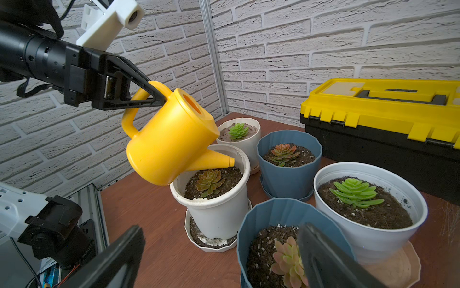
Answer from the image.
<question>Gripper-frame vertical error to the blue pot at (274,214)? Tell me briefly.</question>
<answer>You'd move 13.5 centimeters down.</answer>
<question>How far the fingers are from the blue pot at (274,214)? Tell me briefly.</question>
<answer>About 20.7 centimeters.</answer>
